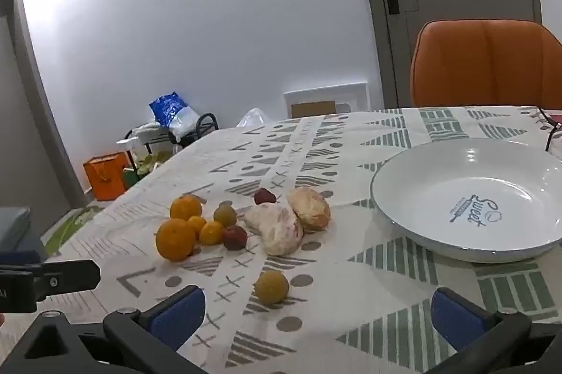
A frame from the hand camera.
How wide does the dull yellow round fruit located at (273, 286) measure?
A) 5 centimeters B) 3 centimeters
B
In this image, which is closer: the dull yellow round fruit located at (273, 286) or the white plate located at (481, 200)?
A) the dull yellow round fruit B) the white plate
A
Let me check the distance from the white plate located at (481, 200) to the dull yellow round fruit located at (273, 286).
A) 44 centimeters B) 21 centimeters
B
